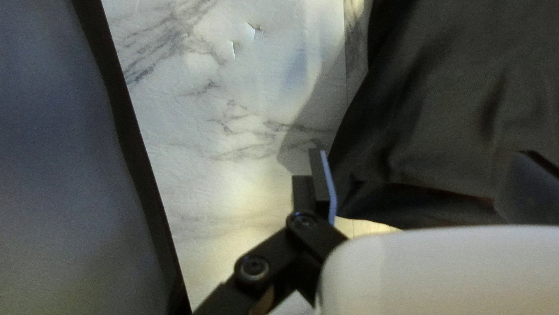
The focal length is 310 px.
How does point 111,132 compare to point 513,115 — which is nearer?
point 513,115

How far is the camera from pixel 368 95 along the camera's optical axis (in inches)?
7.51

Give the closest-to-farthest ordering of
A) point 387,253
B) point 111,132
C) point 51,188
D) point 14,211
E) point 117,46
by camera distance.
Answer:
1. point 387,253
2. point 14,211
3. point 51,188
4. point 117,46
5. point 111,132

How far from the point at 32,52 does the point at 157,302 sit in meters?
0.23

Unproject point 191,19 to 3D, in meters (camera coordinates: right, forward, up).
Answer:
(-0.059, 0.206, 0.095)

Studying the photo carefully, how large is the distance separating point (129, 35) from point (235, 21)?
0.07 m

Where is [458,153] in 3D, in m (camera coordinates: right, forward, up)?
(0.110, 0.196, 0.007)

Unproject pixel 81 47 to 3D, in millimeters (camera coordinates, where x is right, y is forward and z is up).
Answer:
(-136, 215, 80)

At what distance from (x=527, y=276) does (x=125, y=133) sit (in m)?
0.25

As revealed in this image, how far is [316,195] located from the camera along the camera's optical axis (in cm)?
11.0

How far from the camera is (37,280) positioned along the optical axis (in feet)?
0.59

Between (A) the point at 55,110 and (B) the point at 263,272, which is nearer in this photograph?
(B) the point at 263,272

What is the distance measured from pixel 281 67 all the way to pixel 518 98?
0.15 meters

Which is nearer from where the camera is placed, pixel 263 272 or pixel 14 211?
pixel 263 272

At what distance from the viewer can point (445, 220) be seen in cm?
20.2

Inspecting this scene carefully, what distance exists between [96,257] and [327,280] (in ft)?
0.71

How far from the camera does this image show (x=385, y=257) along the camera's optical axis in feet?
0.23

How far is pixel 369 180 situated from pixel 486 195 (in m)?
0.07

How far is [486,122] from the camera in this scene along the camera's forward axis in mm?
194

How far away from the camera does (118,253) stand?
250 millimetres

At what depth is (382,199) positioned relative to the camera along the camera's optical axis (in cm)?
21.1

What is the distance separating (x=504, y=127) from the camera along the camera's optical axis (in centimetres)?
19.5

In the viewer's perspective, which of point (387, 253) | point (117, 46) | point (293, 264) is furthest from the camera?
point (117, 46)
